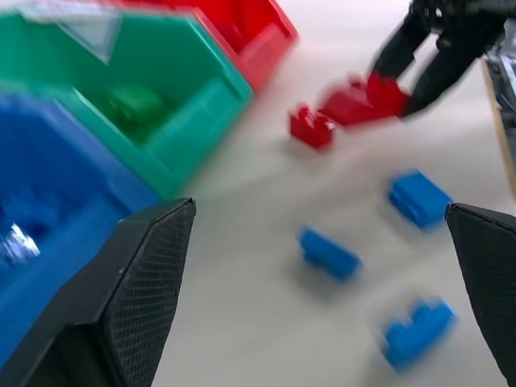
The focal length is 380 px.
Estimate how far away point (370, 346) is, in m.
0.159
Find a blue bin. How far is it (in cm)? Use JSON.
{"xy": [56, 160], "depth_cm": 16.7}
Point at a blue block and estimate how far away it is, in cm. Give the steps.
Pixel: (326, 254)
Endpoints: (299, 240), (356, 273)
Size in the image = sqrt((356 - 299)**2 + (273 - 240)**2) = 66 px
True size ~ 3.2 cm
Depth = focal length * true size / size in the image = 380 * 3.2 / 66 = 18.4 cm
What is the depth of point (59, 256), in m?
0.140
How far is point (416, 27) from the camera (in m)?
0.262
